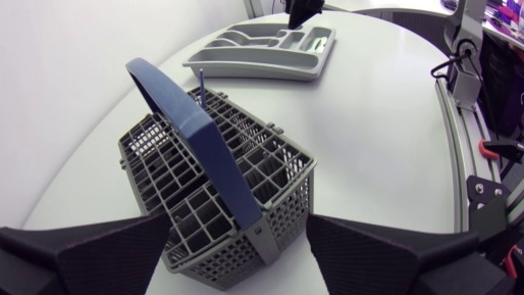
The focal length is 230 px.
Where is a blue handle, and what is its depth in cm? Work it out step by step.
Position in the image: (170, 103)
Endpoints: (187, 145), (215, 124)
Span in pixels = sqrt((215 - 187)**2 + (145 - 124)**2) = 35 px
Actual span ~ 1.7 cm
Depth = focal length * actual span / span in pixels = 230 * 1.7 / 35 = 11.2 cm
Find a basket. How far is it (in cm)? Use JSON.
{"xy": [224, 176], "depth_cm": 13.0}
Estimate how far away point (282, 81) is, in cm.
48.5
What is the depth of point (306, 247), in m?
0.251
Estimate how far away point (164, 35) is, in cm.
79.0
